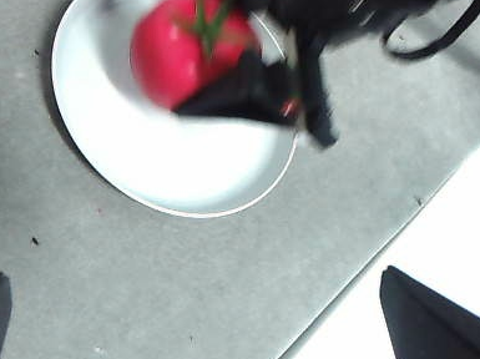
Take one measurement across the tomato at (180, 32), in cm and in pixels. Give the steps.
Real size ≈ 5.7 cm
Edges: (161, 2), (212, 81)
Apparent size = sqrt((212 - 161)^2 + (81 - 2)^2) = 94 px
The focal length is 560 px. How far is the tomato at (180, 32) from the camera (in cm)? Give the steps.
Distance from the camera = focal length * real size / apparent size = 560 * 5.7 / 94 = 34.0 cm
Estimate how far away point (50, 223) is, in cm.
34.0
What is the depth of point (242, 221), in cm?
40.1
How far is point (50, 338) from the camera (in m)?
0.319
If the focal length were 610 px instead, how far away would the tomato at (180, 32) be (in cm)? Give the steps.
Distance from the camera = focal length * real size / apparent size = 610 * 5.7 / 94 = 37.0 cm
